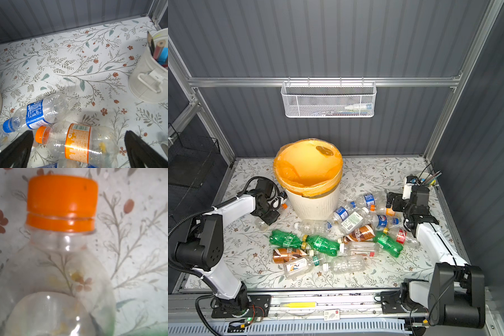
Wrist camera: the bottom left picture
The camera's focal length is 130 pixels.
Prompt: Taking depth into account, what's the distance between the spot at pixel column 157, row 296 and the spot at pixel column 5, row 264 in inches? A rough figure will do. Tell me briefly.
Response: They're about 5 in apart.

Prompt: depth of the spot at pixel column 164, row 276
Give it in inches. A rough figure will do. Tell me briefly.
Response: The camera is 4 in from the spot at pixel column 164, row 276.

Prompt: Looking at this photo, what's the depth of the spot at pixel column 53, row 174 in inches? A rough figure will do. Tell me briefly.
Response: It's 3 in away.

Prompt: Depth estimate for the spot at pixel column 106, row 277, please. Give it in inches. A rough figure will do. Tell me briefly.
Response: About 4 in from the camera.

